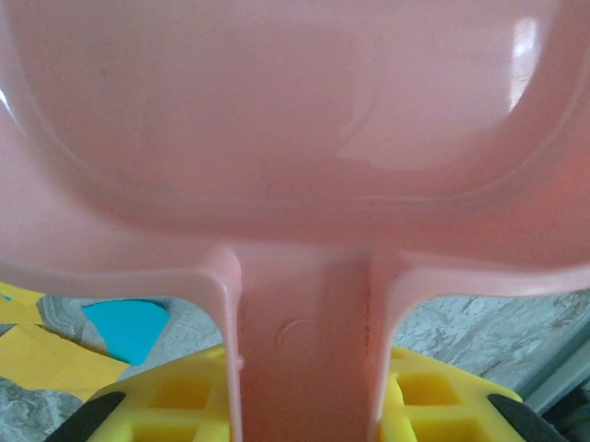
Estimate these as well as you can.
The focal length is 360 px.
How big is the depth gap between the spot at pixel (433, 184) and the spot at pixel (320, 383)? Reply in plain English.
It's 0.9 inches deeper.
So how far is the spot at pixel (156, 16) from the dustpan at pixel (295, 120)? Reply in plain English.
I get 1.4 inches.
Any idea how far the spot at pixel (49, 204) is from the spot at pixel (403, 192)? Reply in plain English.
Just about 2.9 inches.
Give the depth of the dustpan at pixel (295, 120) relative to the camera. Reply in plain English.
Maybe 3.1 inches.
